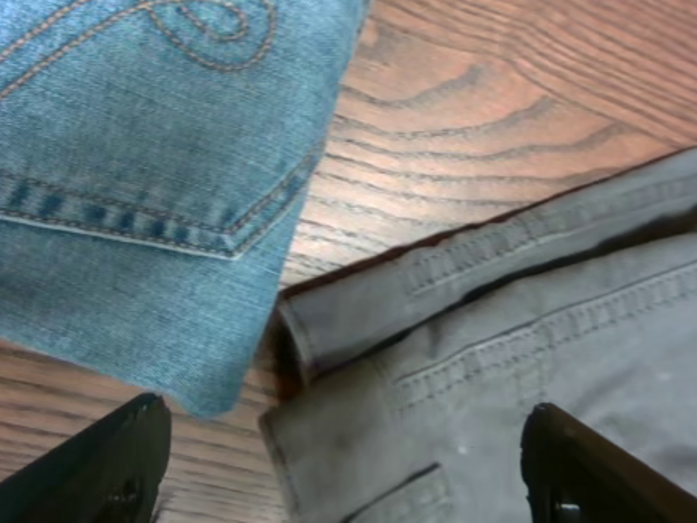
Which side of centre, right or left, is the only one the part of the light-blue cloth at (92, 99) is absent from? Right.
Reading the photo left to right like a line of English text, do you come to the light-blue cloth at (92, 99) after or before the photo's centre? Before.
